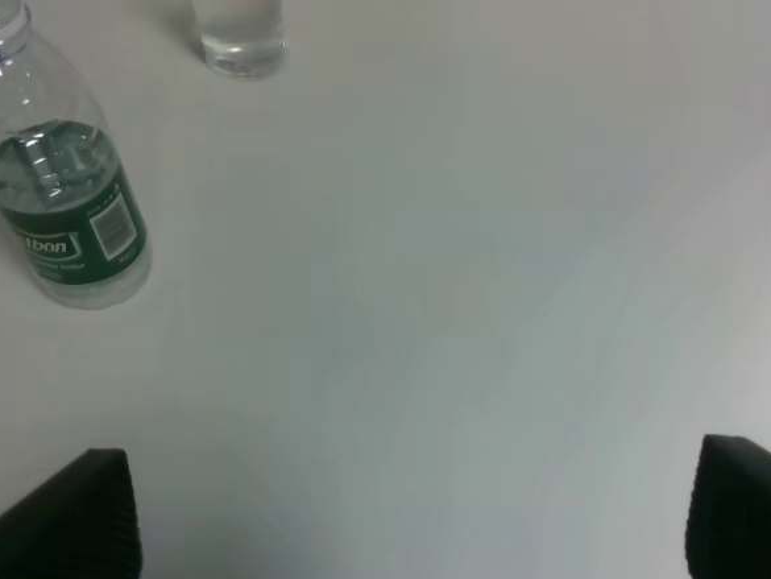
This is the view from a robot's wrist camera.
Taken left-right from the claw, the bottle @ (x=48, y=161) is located 14 cm to the left.
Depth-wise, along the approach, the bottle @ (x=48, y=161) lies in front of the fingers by 24 cm.
